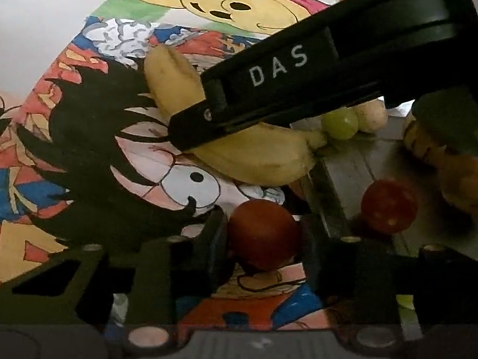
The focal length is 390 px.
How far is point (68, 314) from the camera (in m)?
0.062
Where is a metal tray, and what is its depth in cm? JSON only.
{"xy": [342, 186], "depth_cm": 22.0}
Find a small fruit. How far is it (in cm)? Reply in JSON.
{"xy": [263, 232], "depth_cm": 14.4}
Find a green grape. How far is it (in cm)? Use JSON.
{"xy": [339, 124], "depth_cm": 25.4}
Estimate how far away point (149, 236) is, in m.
0.157
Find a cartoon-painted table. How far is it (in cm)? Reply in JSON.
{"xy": [1, 147], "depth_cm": 16.4}
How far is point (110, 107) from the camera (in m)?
0.217
